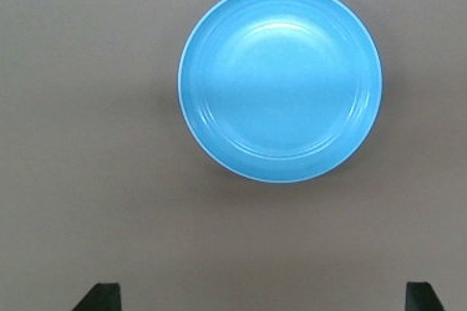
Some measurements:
> teleop here, will the blue plate at 282,77 fit between the pads at 0.4m open?
Yes.
